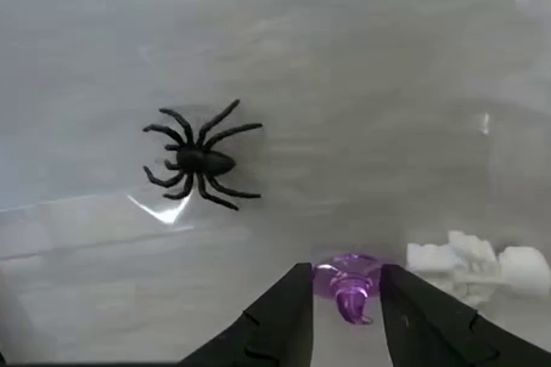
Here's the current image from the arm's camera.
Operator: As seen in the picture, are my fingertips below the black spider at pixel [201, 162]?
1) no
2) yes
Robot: 2)
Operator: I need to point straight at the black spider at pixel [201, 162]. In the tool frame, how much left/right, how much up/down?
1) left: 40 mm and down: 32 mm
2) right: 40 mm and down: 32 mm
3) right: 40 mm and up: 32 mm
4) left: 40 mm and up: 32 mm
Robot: 4)
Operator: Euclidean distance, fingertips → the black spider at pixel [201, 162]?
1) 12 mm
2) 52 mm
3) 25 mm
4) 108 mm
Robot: 2)
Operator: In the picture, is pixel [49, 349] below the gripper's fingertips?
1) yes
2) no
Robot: 1)
